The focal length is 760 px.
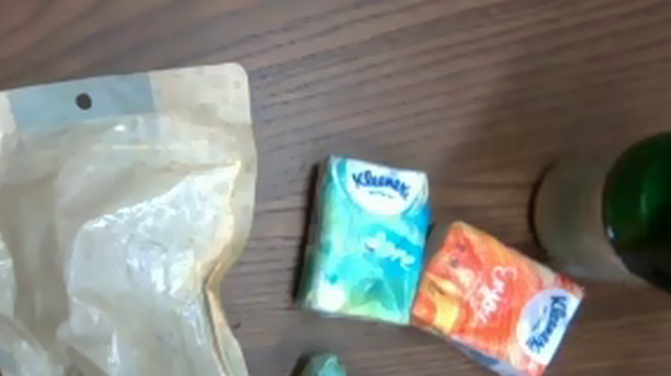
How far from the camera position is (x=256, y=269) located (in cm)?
38.2

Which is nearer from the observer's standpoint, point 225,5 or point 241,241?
point 241,241

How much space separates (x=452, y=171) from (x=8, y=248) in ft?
0.750

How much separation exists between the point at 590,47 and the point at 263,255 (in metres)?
0.209

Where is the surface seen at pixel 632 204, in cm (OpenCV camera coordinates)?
(12.2, 0.8, 35.2)

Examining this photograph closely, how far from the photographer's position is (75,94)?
0.335 m

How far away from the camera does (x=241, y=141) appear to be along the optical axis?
336 mm

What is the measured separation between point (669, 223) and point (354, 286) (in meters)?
0.131

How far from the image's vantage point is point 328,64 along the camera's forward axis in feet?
1.322

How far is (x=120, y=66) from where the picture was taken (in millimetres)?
372

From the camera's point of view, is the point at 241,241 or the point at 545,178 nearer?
the point at 241,241

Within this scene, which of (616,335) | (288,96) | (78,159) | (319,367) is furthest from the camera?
(616,335)

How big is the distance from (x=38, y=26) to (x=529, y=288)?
273 mm

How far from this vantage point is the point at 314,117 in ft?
1.307

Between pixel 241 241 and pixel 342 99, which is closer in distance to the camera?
pixel 241 241

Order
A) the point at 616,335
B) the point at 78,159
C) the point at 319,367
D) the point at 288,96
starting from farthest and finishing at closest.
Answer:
the point at 616,335 → the point at 288,96 → the point at 319,367 → the point at 78,159

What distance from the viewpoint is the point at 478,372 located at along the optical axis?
41.0 cm

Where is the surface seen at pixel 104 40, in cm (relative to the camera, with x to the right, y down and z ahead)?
(-11.6, -7.4, 37.1)

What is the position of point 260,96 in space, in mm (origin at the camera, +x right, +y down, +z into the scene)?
(-39, -46, 391)

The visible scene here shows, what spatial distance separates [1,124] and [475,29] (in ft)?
0.819

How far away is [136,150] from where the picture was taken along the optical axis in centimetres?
33.2

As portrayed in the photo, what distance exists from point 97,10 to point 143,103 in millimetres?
73

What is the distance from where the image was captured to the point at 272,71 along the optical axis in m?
0.394
